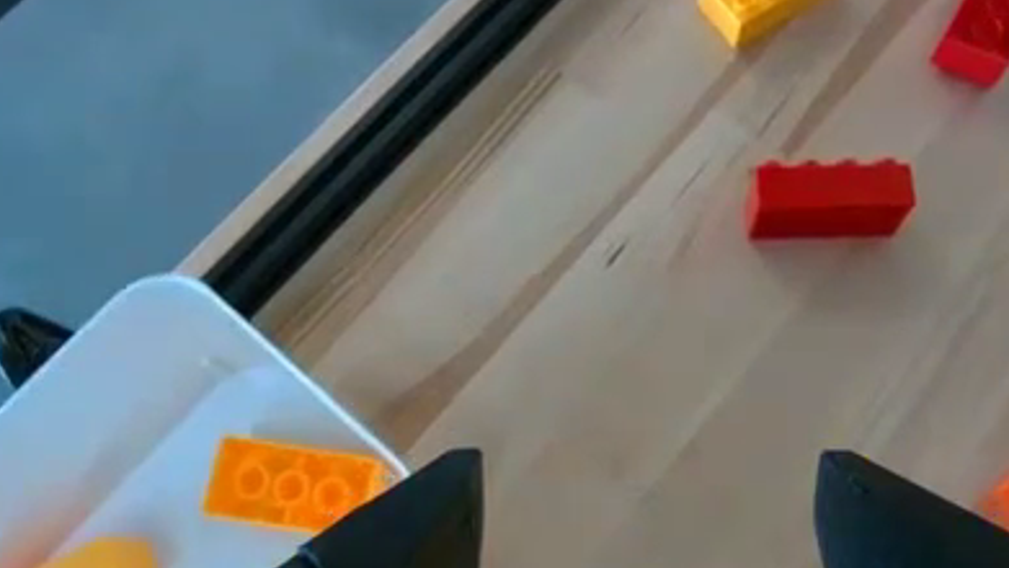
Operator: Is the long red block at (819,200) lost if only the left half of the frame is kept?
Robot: Yes.
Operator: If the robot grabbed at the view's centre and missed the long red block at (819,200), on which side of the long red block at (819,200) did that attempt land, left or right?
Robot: Left.
